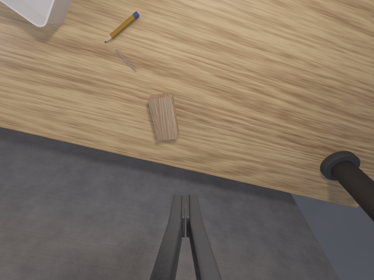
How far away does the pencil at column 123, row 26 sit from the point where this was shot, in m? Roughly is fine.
Depth: 0.36 meters.

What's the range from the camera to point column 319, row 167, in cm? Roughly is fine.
Roughly 54 centimeters.

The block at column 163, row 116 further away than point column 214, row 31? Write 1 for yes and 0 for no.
1

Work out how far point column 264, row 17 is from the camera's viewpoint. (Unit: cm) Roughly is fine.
It's 35 centimeters away.

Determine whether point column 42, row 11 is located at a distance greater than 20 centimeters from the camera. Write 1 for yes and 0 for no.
1

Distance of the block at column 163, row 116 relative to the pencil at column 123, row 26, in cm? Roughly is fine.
About 18 centimeters.

